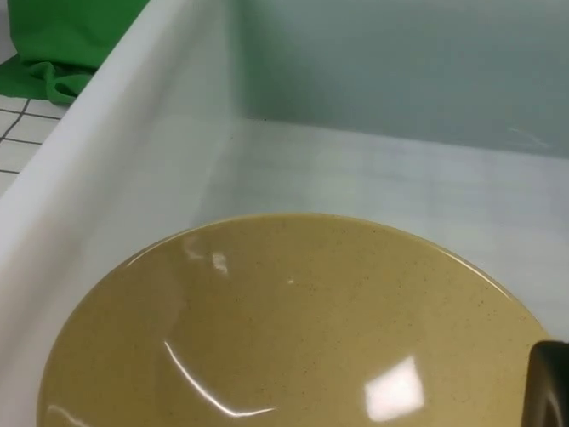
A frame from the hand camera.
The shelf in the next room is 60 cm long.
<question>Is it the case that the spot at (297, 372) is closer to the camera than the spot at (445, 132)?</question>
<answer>yes</answer>
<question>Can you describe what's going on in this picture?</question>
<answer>A shiny, speckled mustard-brown dish fills the lower part of the view, with light reflecting off its surface. Behind it is a white tub or bin with raised sides. A green cloth and a white surface with dark grid lines show at the upper left, and a dark object pokes in at the lower right edge.</answer>
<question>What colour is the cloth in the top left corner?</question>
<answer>Green</answer>
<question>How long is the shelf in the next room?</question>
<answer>60 cm</answer>
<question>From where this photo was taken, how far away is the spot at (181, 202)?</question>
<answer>0.519 m</answer>
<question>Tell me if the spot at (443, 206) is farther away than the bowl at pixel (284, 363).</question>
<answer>yes</answer>
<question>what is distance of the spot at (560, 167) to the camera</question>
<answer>0.622 m</answer>
